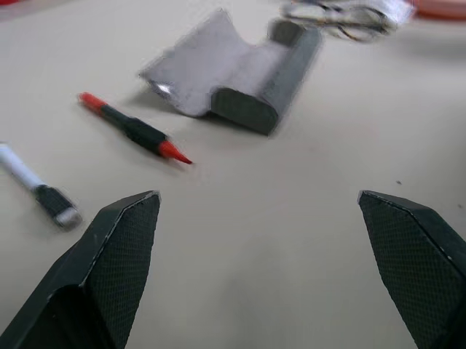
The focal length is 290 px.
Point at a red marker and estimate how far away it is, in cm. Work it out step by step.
Position in the image: (153, 139)
Endpoints: (130, 138), (140, 120)
Apparent size = √((140 − 130)² + (138 − 120)²) = 21 px
Physical size ≈ 1.6 cm
Distance = focal length × physical size / apparent size = 290 × 1.6 / 21 = 22.1 cm
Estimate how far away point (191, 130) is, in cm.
22.6
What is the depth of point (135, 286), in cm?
7.6
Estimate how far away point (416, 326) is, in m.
0.07
